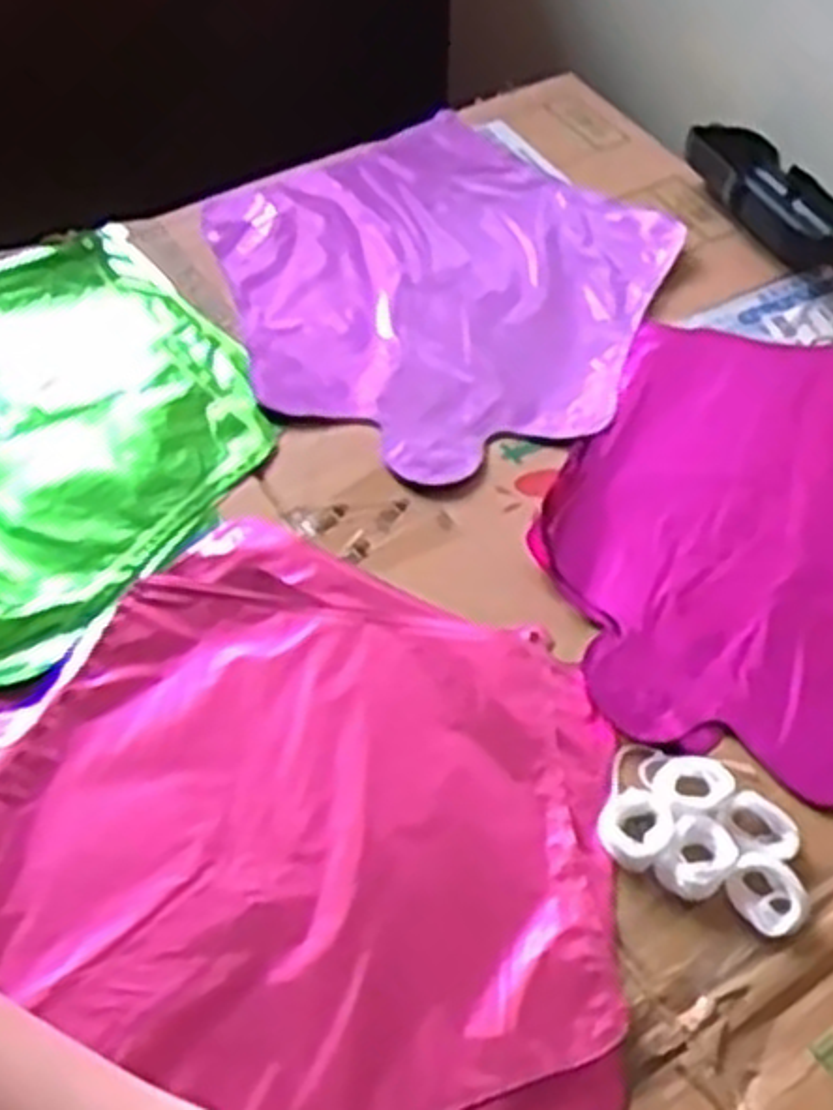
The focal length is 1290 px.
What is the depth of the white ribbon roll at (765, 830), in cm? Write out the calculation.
Opposite edges: (723, 826), (796, 826)
True size ≈ 2.6 cm
Size in the image = 796 − 723 = 73 px
Distance = focal length × true size ÷ size in the image = 1290 × 2.6 ÷ 73 = 45.9 cm
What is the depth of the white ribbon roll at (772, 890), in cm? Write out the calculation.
Opposite edges: (736, 863), (801, 927)
True size ≈ 3.2 cm
Size in the image = √((801 − 736)² + (927 − 863)²) = 91 px
Distance = focal length × true size ÷ size in the image = 1290 × 3.2 ÷ 91 = 45.4 cm
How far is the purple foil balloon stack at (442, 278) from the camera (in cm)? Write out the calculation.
Opposite edges: (253, 388), (687, 232)
True size ≈ 23.2 cm
Size in the image = √((687 − 253)² + (388 − 232)²) = 461 px
Distance = focal length × true size ÷ size in the image = 1290 × 23.2 ÷ 461 = 64.9 cm
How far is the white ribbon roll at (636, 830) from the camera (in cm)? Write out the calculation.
Opposite edges: (637, 788), (637, 872)
True size ≈ 3.0 cm
Size in the image = 872 − 788 = 84 px
Distance = focal length × true size ÷ size in the image = 1290 × 3.0 ÷ 84 = 46.1 cm
